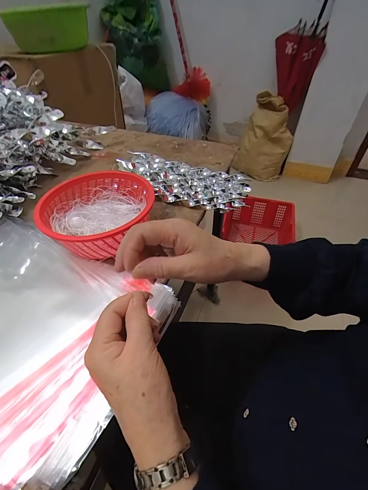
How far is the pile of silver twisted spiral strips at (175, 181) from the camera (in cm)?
53.0
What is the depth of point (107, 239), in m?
0.385
